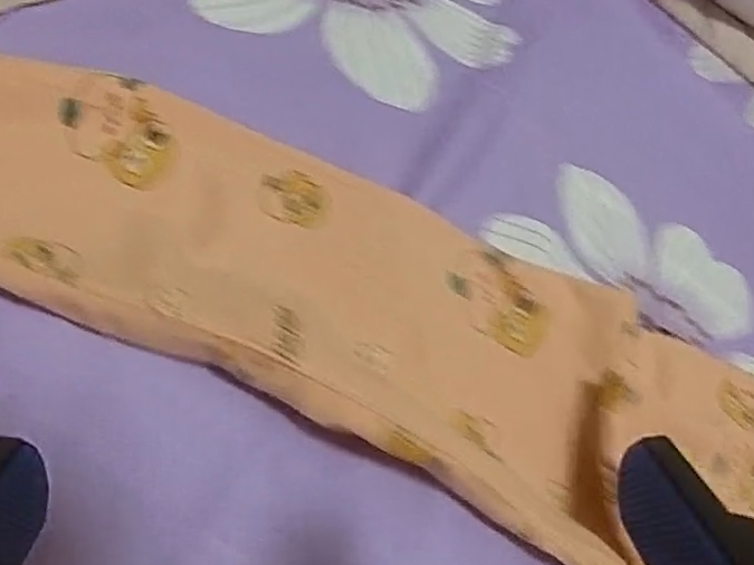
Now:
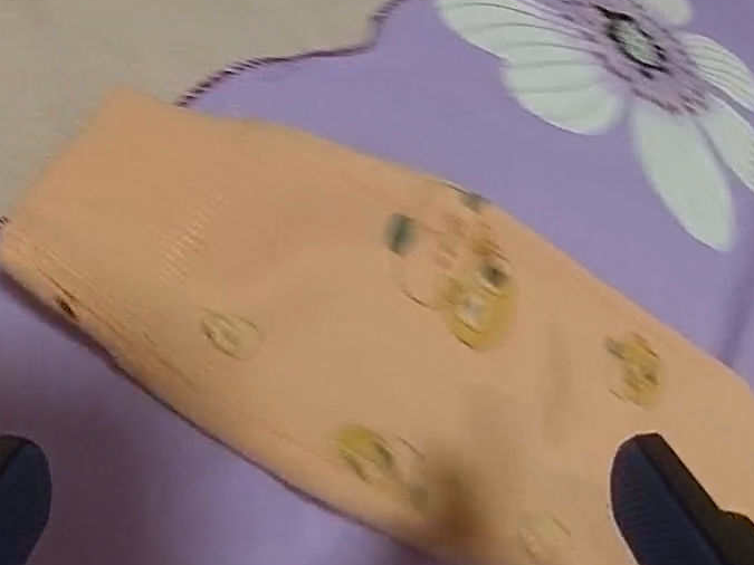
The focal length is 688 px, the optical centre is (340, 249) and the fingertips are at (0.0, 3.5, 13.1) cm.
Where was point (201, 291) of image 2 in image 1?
out of view
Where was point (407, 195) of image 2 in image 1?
[73, 85]
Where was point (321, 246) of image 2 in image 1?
[9, 125]
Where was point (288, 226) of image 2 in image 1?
out of view
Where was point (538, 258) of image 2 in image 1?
[196, 121]
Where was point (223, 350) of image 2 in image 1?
out of view
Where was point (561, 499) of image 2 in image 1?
[203, 285]
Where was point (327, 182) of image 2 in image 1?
[13, 83]
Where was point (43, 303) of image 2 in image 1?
out of view
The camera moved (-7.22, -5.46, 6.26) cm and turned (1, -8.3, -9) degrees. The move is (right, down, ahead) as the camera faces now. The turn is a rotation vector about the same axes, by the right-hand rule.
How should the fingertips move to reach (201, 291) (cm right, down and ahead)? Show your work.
Same point in image 1: out of view, so can't triangulate
Depth ≈ 15.1 cm
Right of the camera = (x - centre x) × depth / focal length = (201 - 340) × 15.1 / 688 = -3.1 cm
Down from the camera = (y - centre y) × depth / focal length = (291 - 249) × 15.1 / 688 = 0.9 cm
From the fingertips = (right, down, depth) - fingertips = (-3.1, 0.9, 15.1) - (0.0, 3.5, 13.1) = (-3.1, -2.6, 2.0) cm
Between the fingers? no
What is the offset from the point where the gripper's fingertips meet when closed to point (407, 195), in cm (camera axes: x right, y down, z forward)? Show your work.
Same point in image 1: (73, 85)
Lens distortion: too large to triangulate
Depth ≈ 19.5 cm
Right of the camera = (x - centre x) × depth / focal length = (407 - 340) × 19.5 / 688 = 1.9 cm
Down from the camera = (y - centre y) × depth / focal length = (195 - 249) × 19.5 / 688 = -1.5 cm
From the fingertips = (right, down, depth) - fingertips = (1.9, -1.5, 19.5) - (0.0, 3.5, 13.1) = (1.9, -5.0, 6.4) cm
Between the fingers? no
